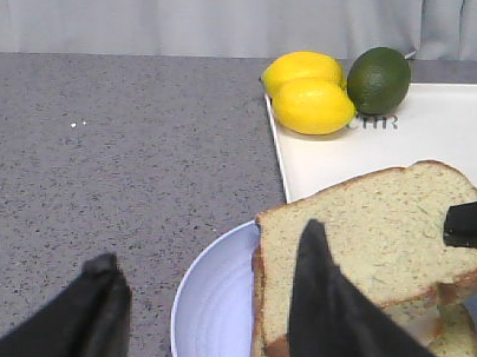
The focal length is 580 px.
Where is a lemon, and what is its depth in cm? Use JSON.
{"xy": [312, 106], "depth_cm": 57.1}
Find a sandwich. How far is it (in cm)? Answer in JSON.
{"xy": [383, 216], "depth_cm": 35.2}
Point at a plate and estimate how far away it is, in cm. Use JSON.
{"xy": [210, 324], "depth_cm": 38.3}
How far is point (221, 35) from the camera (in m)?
0.745
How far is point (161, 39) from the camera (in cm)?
74.3
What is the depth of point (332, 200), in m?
0.373
